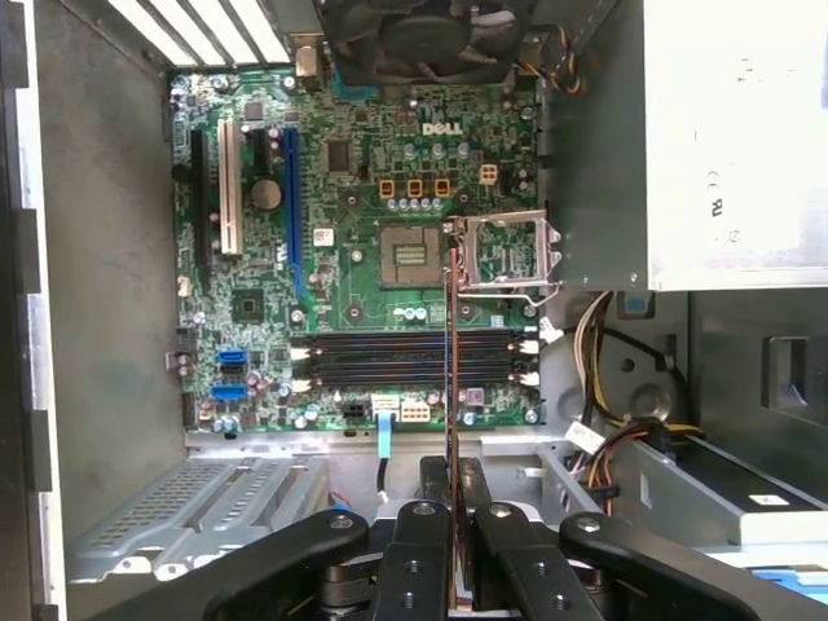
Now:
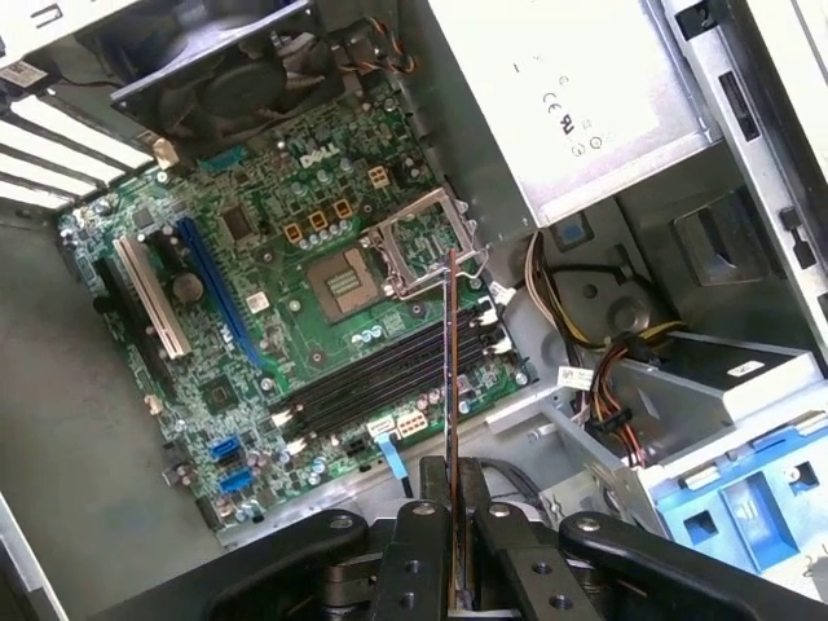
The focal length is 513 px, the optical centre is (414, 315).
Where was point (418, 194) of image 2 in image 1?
[515, 207]
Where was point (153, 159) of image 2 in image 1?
[290, 62]
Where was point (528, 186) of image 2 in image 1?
[655, 248]
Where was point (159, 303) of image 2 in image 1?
[235, 196]
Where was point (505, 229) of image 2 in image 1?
[594, 275]
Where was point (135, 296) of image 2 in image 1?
[213, 180]
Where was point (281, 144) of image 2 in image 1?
[413, 103]
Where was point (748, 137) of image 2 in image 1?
out of view
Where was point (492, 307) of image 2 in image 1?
[535, 339]
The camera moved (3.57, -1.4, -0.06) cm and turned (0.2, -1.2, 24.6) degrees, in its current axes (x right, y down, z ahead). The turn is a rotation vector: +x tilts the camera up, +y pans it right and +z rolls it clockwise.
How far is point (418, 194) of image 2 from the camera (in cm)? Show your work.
In image 1: (515, 207)
Lens distortion: small
Corrected for the turn = (515, 207) rotated by (-0.2, 1.2, -24.6) degrees = (472, 174)
Shift in x = 472 - 418 = 54 px
Pixels from centre = 472 - 414 = 58 px
Depth = (focal length * move right - pixels from centre * move ahead) / shift = (513 * 3.57 - 58 * (-0.06)) / 54 = (1831.41 - (-3.48)) / 54 = 1834.89 / 54 = 34.0 cm
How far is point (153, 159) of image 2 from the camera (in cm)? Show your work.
In image 1: (290, 62)
Lens distortion: small
Corrected for the turn = (290, 62) rotated by (-0.2, 1.2, -24.6) degrees = (208, 138)
Shift in x = 208 - 153 = 55 px
Pixels from centre = 208 - 414 = -206 px
Depth = (focal length * move right - pixels from centre * move ahead) / shift = (513 * 3.57 - (-206) * (-0.06)) / 55 = (1831.41 - 12.36) / 55 = 1819.05 / 55 = 33.1 cm
